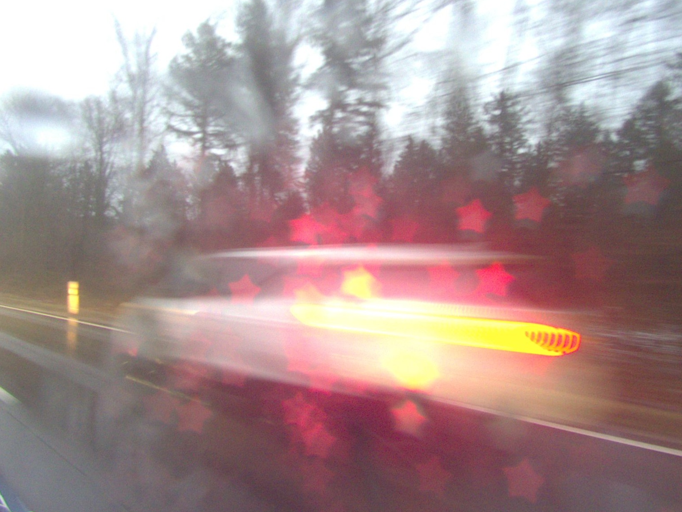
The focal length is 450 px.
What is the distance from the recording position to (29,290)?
32727 millimetres

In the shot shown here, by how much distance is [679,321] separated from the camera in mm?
2120

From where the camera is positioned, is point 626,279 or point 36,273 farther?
point 36,273

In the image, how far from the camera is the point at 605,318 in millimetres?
2271

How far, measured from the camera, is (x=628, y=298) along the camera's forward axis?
228 cm

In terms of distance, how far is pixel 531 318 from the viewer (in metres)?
19.1

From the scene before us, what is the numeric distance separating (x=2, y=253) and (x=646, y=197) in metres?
48.9

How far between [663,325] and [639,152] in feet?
29.6

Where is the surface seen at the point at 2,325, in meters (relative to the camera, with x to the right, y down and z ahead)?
(-8.74, 1.73, 11.50)

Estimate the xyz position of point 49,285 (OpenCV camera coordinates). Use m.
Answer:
(-22.43, 2.23, 34.29)

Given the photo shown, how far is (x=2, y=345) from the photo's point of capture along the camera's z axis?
27.8 ft

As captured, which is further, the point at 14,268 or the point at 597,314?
the point at 14,268

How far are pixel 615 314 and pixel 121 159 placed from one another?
5080 centimetres

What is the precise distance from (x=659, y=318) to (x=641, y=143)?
11.4m

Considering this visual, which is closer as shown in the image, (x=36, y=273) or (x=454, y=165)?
(x=454, y=165)

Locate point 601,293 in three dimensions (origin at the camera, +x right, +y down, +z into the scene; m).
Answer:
(1.38, 0.19, 2.35)

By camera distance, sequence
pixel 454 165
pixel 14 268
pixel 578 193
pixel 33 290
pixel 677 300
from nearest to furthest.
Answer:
pixel 677 300
pixel 578 193
pixel 454 165
pixel 33 290
pixel 14 268

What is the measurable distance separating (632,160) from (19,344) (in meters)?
13.0

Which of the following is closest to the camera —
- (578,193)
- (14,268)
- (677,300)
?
(677,300)

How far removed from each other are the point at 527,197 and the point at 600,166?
1825 centimetres

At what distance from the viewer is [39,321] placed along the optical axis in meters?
12.7

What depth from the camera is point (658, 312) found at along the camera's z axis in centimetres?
219

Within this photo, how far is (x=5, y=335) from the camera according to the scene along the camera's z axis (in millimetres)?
9748
